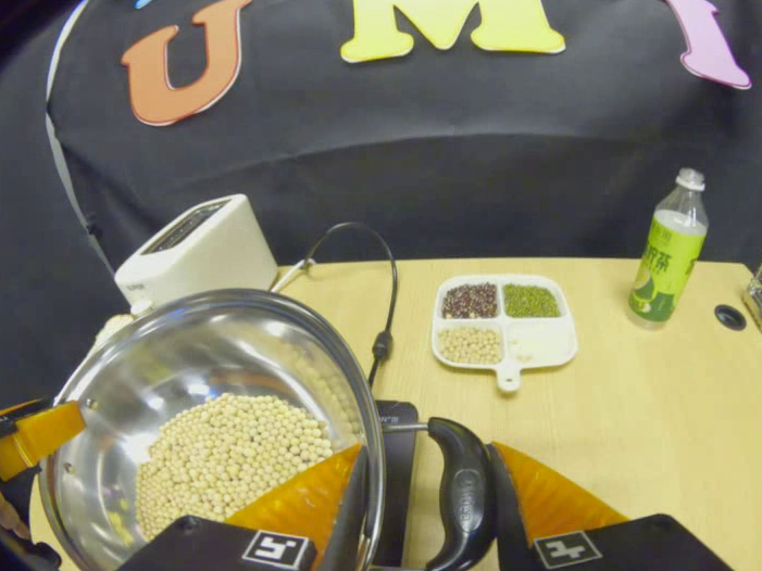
1. If I add a logo on one half, which half makes it overlap the divided snack dish near (536, 341), right or left?
right
2. Suppose the image is cut in two down the middle and only the left piece is saved. Is the green bottle near (676, 235) in the saved piece?
no
